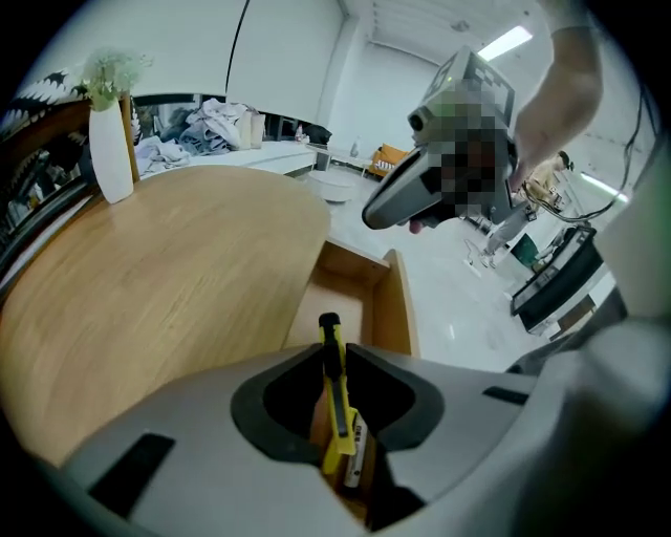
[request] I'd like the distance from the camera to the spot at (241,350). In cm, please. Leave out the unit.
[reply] 8.5
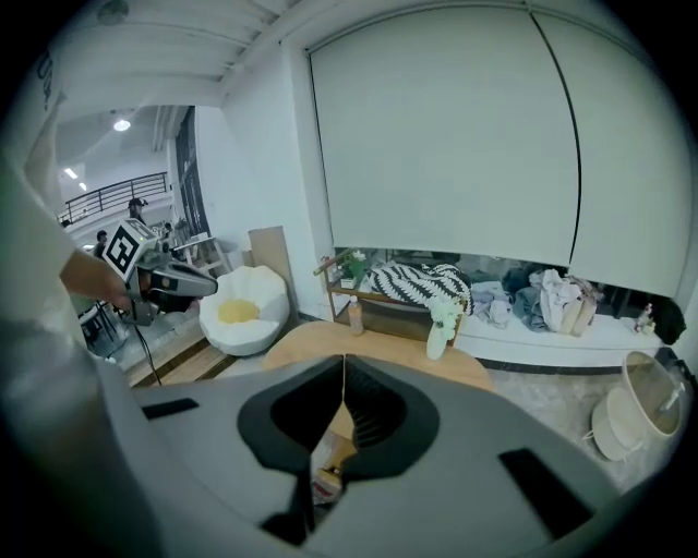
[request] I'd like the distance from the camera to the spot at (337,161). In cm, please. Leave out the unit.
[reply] 108.4
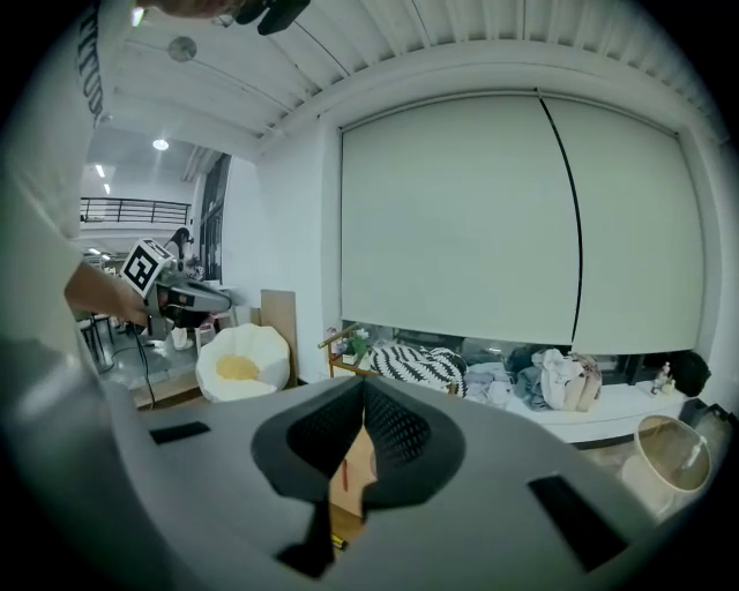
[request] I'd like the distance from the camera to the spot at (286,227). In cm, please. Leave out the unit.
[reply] 151.4
